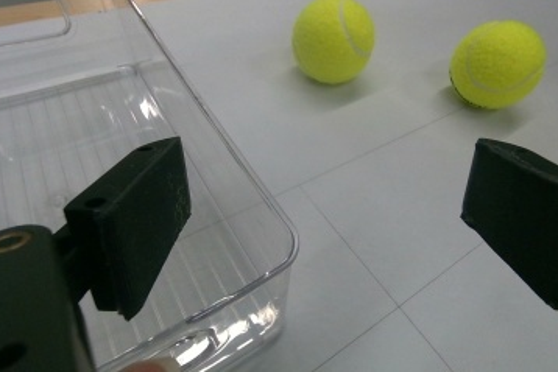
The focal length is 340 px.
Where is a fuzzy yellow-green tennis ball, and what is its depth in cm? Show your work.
Location: (499, 56)
Endpoints: (468, 34), (528, 94)
Span in pixels = sqrt((528 - 468)**2 + (94 - 34)**2) = 85 px
Physical span ~ 6.3 cm
Depth = focal length * physical span / span in pixels = 340 * 6.3 / 85 = 25.2 cm
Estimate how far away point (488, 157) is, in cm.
8.8
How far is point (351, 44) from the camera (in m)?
0.25
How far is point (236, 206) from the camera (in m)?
0.20
